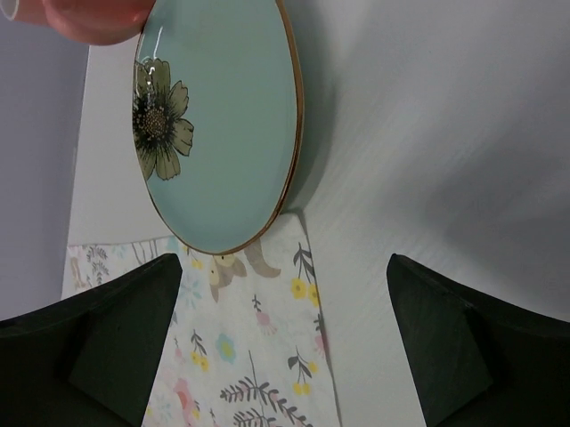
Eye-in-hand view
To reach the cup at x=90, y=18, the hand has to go left.
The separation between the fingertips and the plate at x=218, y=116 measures 14.8 cm.
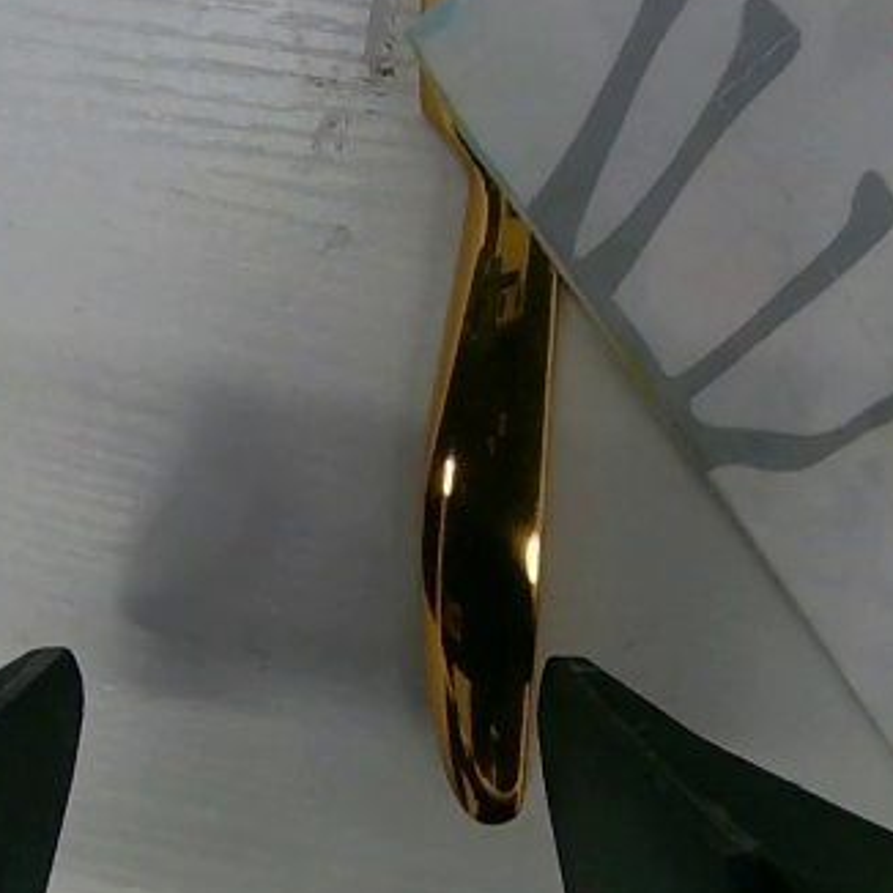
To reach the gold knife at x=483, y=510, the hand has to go right.
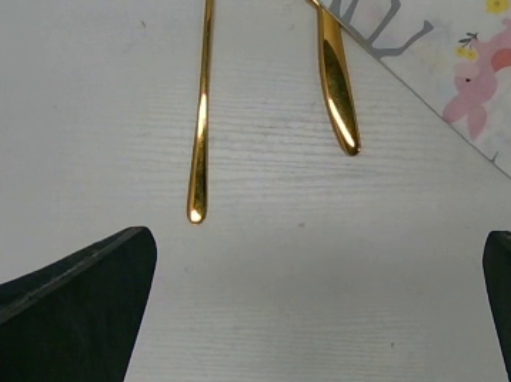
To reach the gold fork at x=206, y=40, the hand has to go left.
